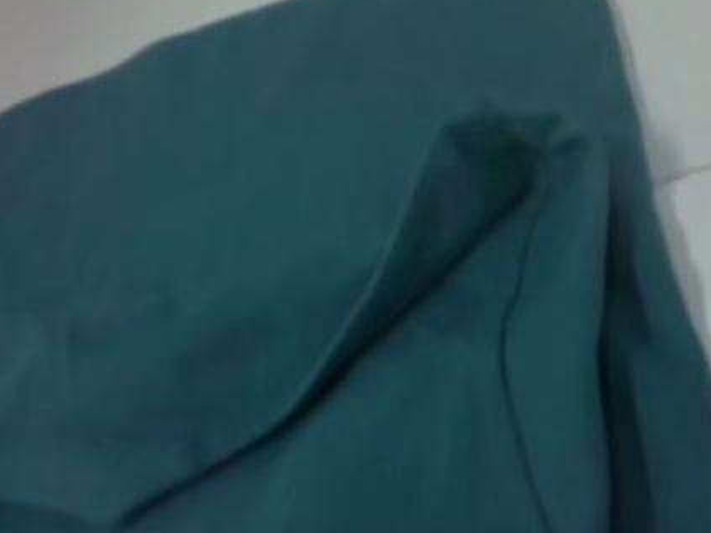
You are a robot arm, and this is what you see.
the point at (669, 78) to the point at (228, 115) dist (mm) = 189
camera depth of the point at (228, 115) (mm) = 445
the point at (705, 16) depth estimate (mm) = 355
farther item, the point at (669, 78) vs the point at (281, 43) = point at (281, 43)
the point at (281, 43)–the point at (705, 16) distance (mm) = 189
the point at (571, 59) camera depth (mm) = 367
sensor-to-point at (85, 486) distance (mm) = 333
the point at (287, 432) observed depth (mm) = 309
